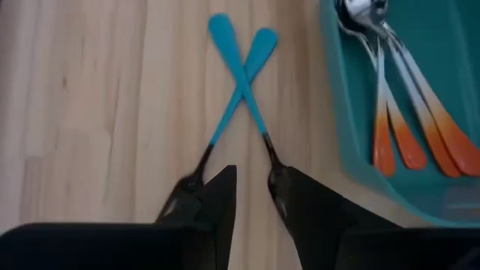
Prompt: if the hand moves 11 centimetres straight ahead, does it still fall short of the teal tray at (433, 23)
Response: yes

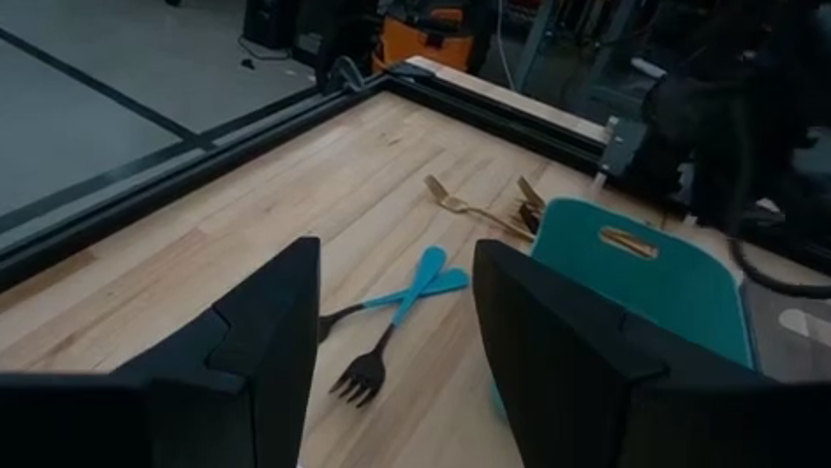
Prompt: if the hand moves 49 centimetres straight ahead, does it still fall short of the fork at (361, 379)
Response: no

